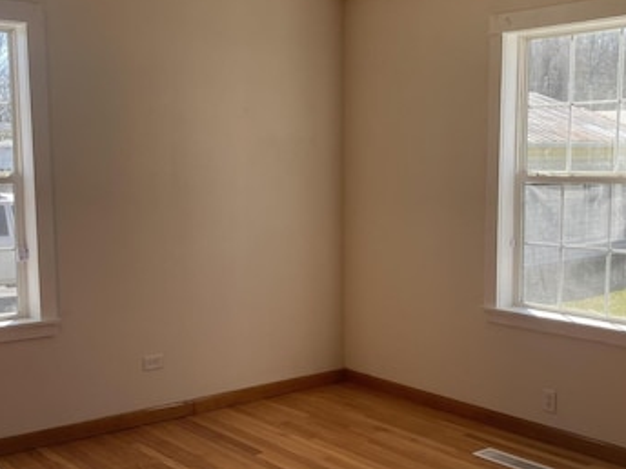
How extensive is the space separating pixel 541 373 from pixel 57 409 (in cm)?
252

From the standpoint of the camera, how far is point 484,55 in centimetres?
446

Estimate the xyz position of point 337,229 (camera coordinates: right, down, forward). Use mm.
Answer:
(159, -27, 5407)

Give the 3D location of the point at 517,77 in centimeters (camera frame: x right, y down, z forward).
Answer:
(108, -83, 444)

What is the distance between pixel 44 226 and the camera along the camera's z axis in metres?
4.15

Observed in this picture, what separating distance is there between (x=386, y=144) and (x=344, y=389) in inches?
62.2

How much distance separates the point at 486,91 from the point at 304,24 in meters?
1.28

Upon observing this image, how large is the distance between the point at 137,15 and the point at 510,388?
2806 mm

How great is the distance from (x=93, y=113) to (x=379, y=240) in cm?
189

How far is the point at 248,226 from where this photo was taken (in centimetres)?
496

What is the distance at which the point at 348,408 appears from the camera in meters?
4.91

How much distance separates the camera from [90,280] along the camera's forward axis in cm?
434

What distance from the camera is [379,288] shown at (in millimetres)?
5200

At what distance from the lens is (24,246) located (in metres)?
4.19

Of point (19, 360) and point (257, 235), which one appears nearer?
point (19, 360)

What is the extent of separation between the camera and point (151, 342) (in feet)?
15.1

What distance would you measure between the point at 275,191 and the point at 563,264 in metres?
1.75

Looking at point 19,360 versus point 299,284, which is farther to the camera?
point 299,284

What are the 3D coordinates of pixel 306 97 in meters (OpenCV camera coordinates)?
(-0.04, -0.84, 5.16)

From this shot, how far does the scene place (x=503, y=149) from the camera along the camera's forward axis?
14.5 ft
